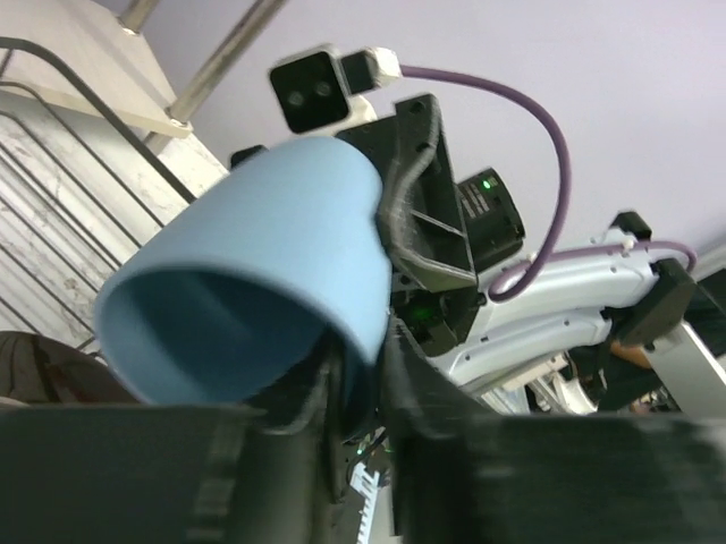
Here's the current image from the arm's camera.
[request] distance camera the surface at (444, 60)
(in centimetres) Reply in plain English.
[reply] From the lens, the surface at (444, 60) is about 62.6 centimetres away.
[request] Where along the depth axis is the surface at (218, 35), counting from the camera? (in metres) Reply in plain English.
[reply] The surface at (218, 35) has a depth from the camera of 0.648 metres.
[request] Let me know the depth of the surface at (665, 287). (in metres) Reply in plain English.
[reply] The camera is separated from the surface at (665, 287) by 0.393 metres.
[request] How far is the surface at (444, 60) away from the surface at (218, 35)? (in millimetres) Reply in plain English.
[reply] distance from the surface at (444, 60) to the surface at (218, 35) is roughly 332 millimetres
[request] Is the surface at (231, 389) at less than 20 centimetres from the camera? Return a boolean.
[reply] true
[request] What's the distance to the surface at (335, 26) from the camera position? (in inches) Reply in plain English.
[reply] The camera is separated from the surface at (335, 26) by 24.6 inches.
